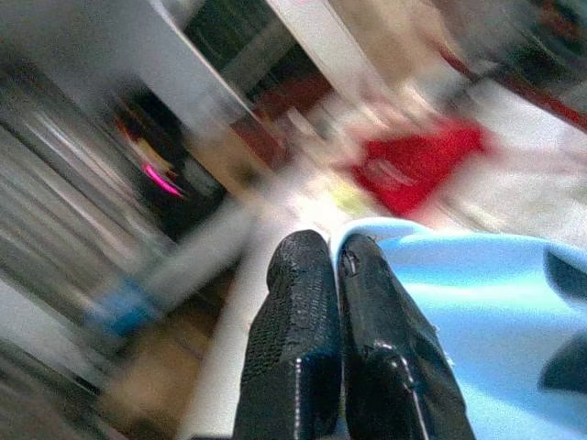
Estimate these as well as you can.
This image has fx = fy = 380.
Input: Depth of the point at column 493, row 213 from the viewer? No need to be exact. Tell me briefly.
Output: I'd say 498 mm.
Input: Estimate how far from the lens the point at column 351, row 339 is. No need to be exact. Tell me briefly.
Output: Somewhere near 62 mm.
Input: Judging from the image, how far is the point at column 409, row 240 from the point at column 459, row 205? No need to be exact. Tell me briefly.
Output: I get 525 mm.
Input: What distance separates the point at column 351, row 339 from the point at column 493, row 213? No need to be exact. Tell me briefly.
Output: roughly 507 mm
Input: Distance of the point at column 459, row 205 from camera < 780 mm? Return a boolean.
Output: true
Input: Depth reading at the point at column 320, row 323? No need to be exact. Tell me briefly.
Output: 62 mm or so.
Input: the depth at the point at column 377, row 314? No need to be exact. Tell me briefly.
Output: Estimated at 62 mm.
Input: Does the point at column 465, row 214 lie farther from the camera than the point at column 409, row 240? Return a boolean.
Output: true
